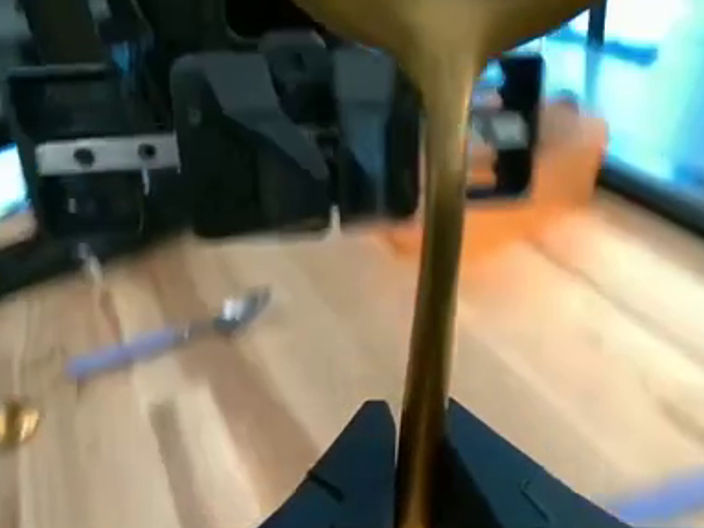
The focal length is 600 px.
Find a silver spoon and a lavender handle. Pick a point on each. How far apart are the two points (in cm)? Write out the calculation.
Silver spoon: pixel (243, 306), depth ~ 47.2 cm
Lavender handle: pixel (146, 344), depth ~ 46.0 cm
Offset across the image ~ 7.9 cm
Depth offset = 47.2 - 46.0 = 1.2 cm
Straight-line distance = sqrt(offset across the image**2 + depth offset**2) = sqrt(7.9**2 + 1.2**2) = 8.0 cm
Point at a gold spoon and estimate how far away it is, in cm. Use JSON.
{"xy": [443, 30], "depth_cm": 8.5}
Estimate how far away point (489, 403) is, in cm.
36.4
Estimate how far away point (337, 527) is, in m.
0.062
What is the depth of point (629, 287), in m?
0.417
